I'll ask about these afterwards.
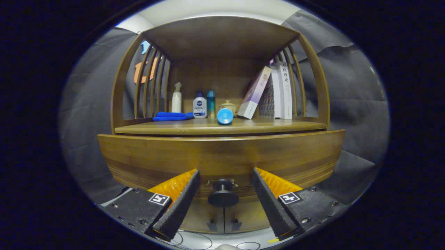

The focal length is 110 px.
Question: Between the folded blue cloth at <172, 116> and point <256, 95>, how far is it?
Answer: 340 millimetres

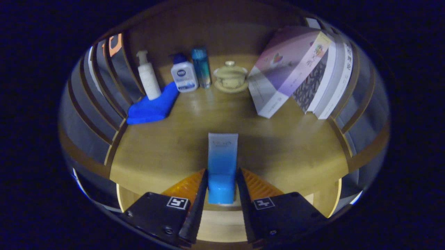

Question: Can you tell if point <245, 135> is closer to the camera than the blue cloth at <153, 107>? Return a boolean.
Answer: true

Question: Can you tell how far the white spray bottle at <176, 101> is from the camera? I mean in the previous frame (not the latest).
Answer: 503 millimetres

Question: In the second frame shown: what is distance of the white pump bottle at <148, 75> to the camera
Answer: 224 millimetres

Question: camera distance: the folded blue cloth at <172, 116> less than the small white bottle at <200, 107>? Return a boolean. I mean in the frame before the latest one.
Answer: true

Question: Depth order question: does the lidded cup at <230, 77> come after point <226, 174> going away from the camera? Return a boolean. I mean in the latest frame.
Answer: true

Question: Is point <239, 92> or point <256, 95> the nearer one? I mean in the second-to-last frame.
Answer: point <256, 95>

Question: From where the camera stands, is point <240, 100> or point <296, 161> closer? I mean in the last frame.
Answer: point <296, 161>

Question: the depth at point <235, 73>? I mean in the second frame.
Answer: 221 millimetres

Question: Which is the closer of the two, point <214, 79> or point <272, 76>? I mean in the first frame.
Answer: point <272, 76>

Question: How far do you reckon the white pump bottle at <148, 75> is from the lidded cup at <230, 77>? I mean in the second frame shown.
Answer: 230 millimetres

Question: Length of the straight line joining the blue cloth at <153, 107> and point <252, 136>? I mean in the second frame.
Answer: 239 millimetres

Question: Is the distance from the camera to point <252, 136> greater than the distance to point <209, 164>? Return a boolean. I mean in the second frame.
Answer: true

